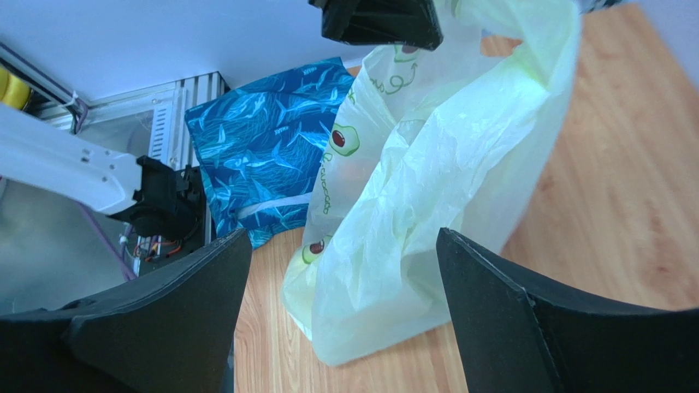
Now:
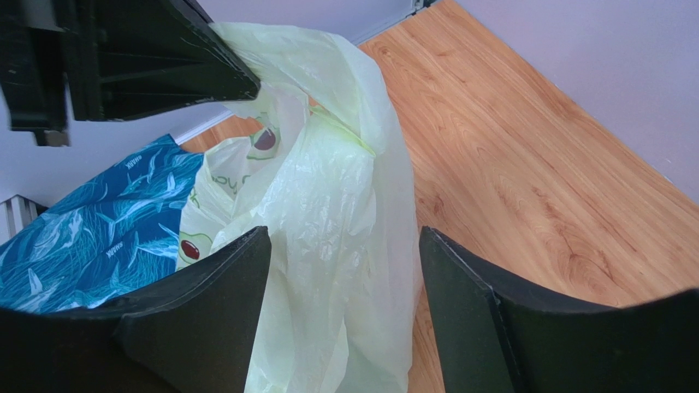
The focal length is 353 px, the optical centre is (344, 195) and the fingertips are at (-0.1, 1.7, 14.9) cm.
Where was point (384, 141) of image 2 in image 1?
[564, 86]
